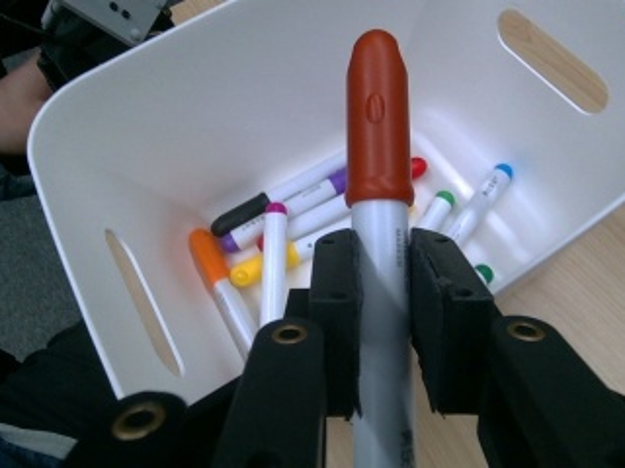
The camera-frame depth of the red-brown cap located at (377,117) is 9.7 cm.
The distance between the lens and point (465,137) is 30.8 cm.
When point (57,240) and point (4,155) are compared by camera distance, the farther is point (4,155).
